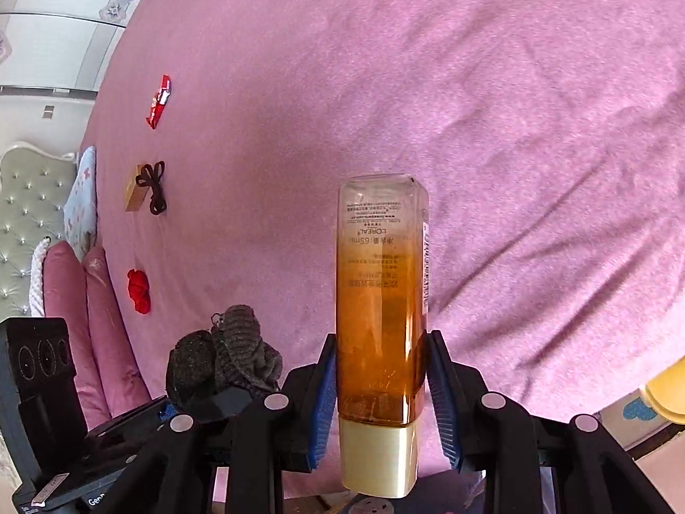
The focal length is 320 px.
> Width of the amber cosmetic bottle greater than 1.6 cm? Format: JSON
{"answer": true}
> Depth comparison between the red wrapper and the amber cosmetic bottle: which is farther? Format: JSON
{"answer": "red wrapper"}
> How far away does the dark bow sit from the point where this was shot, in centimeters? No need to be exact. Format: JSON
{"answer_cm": 45}
